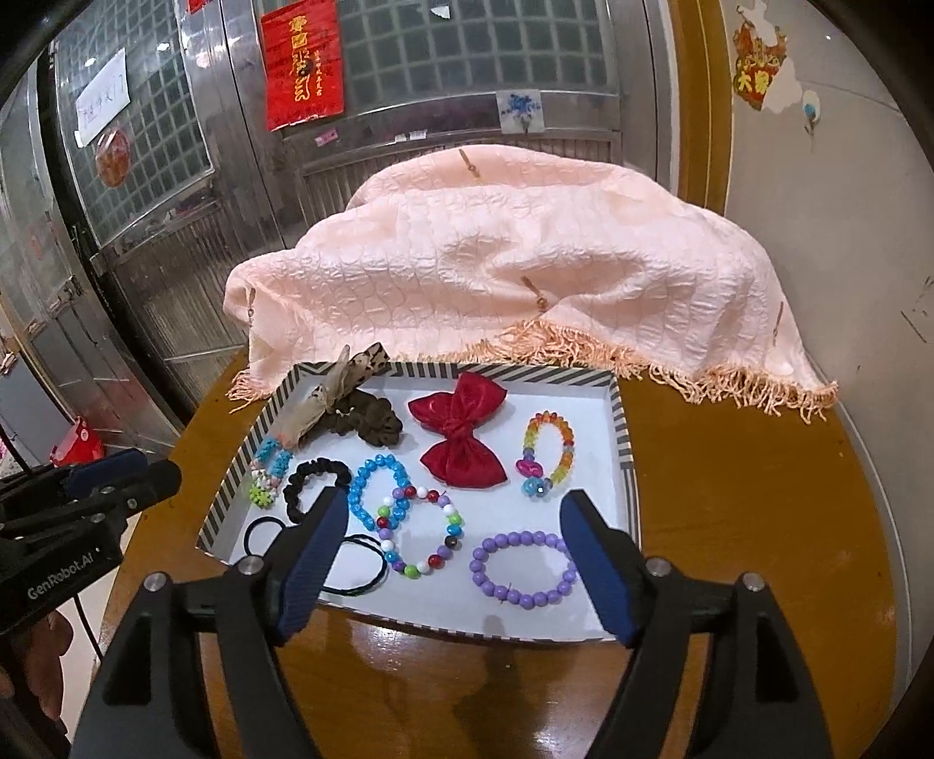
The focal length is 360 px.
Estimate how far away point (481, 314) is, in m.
0.41
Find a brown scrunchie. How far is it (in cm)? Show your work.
Pixel: (361, 412)
Edge pixels: (357, 433), (369, 393)
Apparent size = sqrt((369 - 357)^2 + (433 - 393)^2) = 42 px
True size ≈ 3.7 cm
Distance from the camera = focal length * true size / apparent size = 360 * 3.7 / 42 = 31.7 cm
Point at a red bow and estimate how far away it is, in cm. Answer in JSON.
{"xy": [462, 462], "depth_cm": 27.8}
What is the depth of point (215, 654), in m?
0.19
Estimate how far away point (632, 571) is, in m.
0.07
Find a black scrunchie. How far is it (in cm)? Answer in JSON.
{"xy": [322, 465], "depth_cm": 29.5}
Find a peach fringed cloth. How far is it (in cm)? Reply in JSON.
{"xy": [474, 251], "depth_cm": 39.1}
